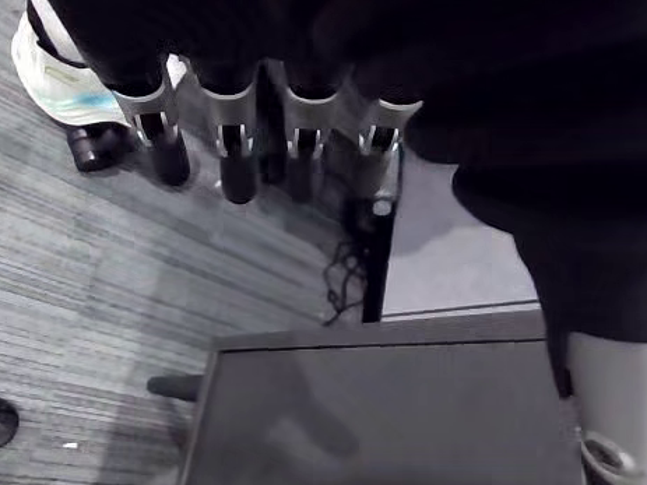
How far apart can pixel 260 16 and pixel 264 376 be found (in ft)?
1.109

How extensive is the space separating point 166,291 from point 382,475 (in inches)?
20.02

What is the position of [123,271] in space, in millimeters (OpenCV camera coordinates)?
(-300, 45, 628)

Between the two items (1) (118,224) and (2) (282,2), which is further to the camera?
(1) (118,224)

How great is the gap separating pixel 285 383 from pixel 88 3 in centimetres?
31.4

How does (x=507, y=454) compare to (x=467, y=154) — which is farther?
(x=507, y=454)

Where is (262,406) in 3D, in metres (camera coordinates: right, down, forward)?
(-0.053, 0.141, 0.357)

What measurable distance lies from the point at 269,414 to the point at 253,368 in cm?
4.9

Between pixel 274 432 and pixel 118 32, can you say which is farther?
pixel 274 432

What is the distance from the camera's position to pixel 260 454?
1.113ft

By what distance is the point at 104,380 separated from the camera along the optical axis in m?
0.590

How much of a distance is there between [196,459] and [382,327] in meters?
0.251

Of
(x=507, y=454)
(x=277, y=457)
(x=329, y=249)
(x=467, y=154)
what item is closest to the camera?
(x=467, y=154)

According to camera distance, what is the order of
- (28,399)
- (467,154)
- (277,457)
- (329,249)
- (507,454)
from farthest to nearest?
(329,249), (28,399), (277,457), (507,454), (467,154)

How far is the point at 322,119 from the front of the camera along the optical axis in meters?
0.150

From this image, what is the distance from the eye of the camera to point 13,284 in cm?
54.4

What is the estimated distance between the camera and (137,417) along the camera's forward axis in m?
0.608

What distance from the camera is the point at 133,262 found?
2.097ft

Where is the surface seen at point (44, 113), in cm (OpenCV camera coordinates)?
(-39.3, -18.0, 59.7)

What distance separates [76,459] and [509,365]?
23.24 inches

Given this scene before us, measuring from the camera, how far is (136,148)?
2.185 ft

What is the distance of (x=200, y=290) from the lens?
2.291 feet

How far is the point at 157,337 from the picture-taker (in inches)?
25.35
